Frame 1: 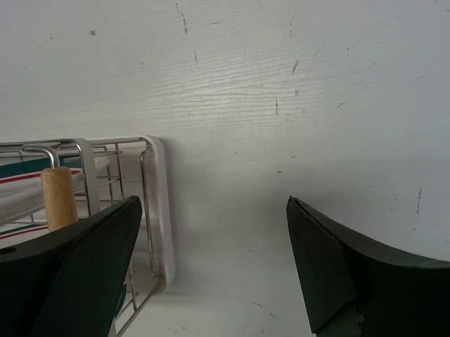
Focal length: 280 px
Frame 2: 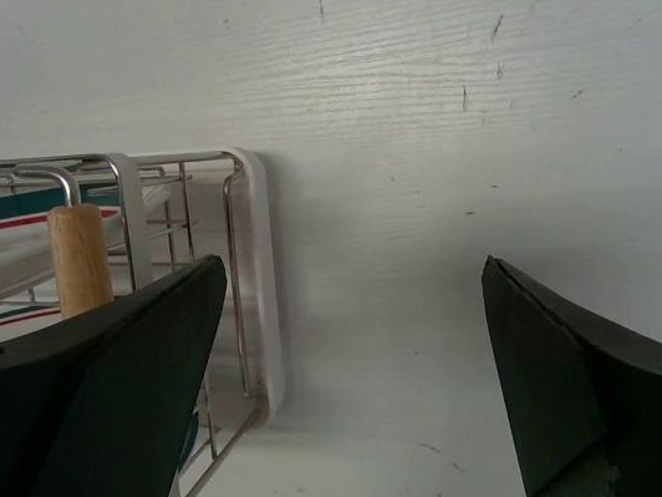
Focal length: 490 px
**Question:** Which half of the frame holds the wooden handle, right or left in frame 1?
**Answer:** Left.

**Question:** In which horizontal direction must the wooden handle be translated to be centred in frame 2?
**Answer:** Right.

